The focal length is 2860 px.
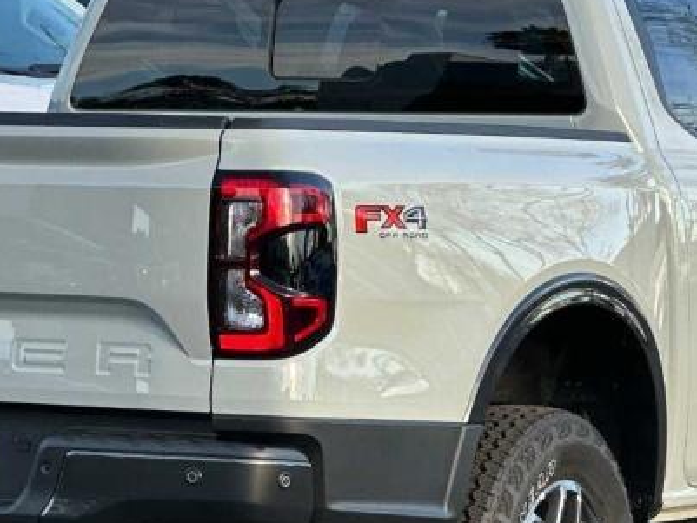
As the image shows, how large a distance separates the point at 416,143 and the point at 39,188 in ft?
2.76

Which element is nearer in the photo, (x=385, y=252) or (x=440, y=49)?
(x=385, y=252)

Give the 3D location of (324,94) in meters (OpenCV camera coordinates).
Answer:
(-0.06, -0.45, 7.65)

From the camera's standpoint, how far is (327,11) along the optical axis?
7.72m

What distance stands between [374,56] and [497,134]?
3.50 ft

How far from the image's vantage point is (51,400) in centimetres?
630

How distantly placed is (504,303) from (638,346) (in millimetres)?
658

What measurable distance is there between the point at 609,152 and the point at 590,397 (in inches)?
27.5

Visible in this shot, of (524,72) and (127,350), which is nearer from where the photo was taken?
(127,350)

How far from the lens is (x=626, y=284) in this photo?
22.8 ft

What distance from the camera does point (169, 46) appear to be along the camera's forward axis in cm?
789

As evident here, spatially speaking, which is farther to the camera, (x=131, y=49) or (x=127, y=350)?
(x=131, y=49)

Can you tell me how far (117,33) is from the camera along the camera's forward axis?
802 centimetres

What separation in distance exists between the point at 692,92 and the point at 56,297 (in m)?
2.08

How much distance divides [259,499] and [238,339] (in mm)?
346

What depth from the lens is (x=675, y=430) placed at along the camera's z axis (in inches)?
285

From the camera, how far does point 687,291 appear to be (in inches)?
285

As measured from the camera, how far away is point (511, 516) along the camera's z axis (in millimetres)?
6548

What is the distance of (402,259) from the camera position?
627 centimetres

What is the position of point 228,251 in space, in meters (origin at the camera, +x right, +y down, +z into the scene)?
(-0.26, -0.02, 6.11)

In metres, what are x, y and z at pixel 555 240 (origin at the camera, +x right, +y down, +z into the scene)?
(0.48, -0.05, 6.69)
